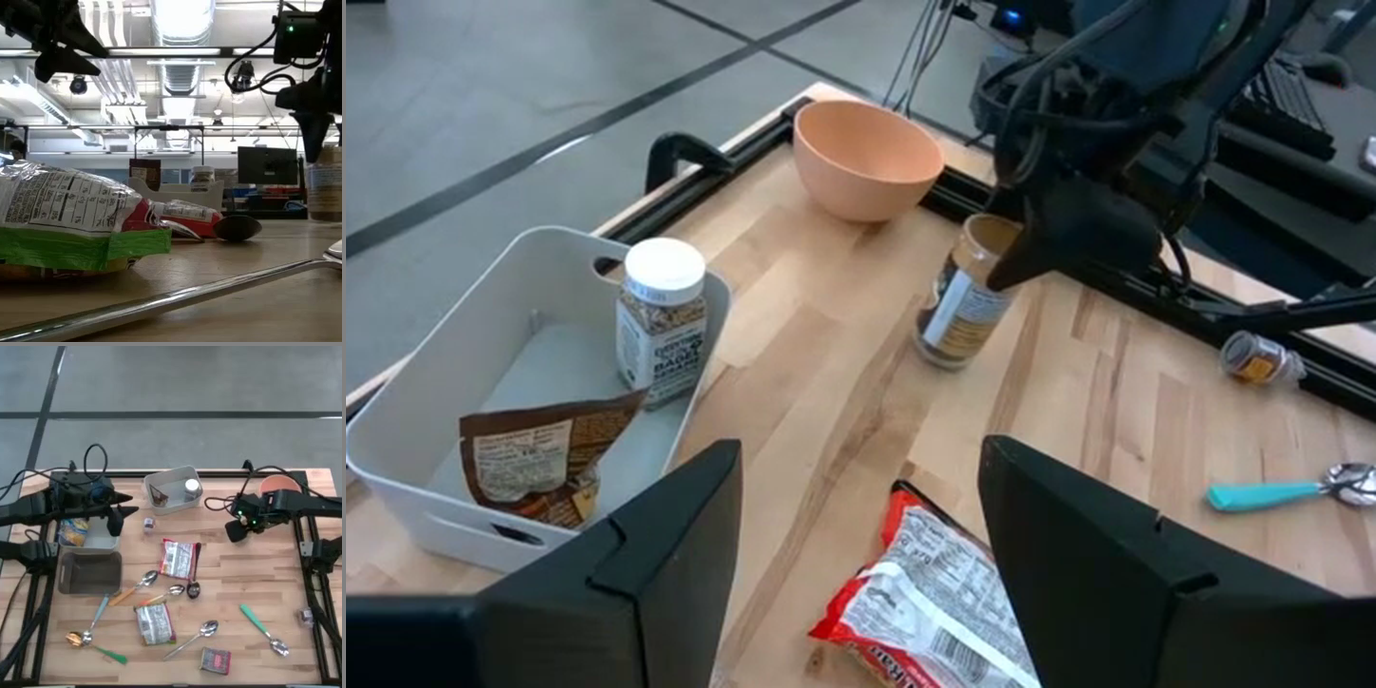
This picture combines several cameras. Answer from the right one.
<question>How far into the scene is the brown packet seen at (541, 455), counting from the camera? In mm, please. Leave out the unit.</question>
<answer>283</answer>
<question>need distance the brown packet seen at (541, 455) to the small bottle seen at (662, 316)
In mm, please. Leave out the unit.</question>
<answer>107</answer>
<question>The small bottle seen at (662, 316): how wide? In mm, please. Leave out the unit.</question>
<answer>53</answer>
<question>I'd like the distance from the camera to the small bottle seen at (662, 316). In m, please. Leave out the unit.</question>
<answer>0.356</answer>
